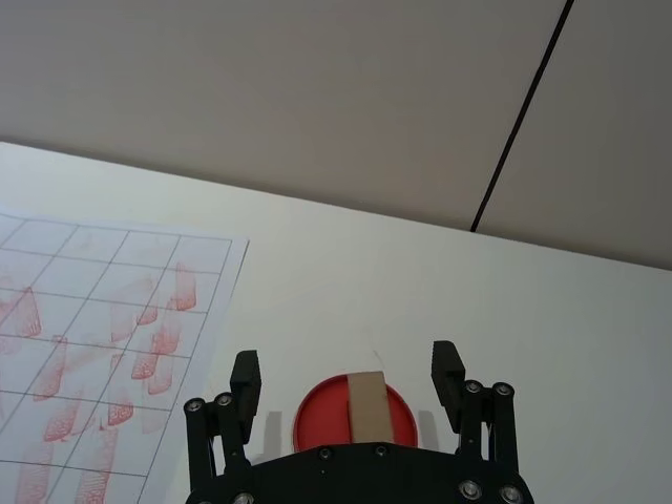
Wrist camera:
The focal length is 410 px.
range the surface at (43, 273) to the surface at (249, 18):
9 inches.
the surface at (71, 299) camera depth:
11 inches.
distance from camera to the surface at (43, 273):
11 inches.
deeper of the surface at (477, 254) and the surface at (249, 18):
The surface at (477, 254).
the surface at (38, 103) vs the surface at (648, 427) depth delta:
4 inches.
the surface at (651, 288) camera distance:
14 inches.
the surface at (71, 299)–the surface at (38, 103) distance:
8 inches.
